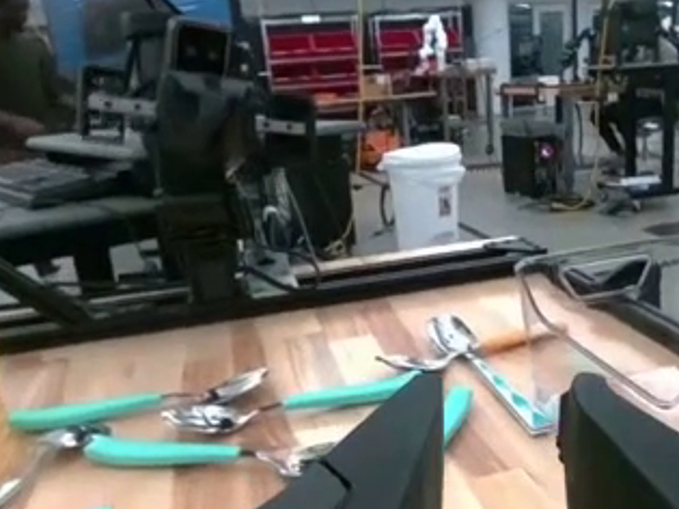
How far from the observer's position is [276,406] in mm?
506

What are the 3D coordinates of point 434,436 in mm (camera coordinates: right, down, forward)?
(12, 22, 84)

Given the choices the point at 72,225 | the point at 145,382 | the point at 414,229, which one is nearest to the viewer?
the point at 145,382

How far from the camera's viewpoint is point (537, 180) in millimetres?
4669

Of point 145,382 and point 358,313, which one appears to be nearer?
point 145,382

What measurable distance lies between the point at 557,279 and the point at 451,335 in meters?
0.179

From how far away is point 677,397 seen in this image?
44.9 cm

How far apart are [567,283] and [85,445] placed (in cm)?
46.2

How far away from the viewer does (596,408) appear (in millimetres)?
86

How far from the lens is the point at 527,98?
199.47 inches

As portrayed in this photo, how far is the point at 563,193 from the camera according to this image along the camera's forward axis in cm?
466.3

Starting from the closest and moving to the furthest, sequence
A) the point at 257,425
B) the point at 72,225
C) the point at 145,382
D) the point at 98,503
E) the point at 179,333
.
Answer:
1. the point at 98,503
2. the point at 257,425
3. the point at 145,382
4. the point at 179,333
5. the point at 72,225

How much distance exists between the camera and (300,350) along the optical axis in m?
0.606

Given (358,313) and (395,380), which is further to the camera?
(358,313)

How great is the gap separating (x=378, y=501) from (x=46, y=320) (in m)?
0.728

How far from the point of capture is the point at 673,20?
467.5 cm

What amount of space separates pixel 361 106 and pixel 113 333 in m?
4.062

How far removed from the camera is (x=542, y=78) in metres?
5.044

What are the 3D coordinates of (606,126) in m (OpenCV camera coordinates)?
(1.815, -0.872, 4.588)

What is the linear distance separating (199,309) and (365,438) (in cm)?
63.8

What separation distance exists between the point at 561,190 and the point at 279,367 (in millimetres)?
4404

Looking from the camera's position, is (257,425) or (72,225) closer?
(257,425)

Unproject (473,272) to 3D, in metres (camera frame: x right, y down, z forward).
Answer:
(0.147, 0.020, 0.754)
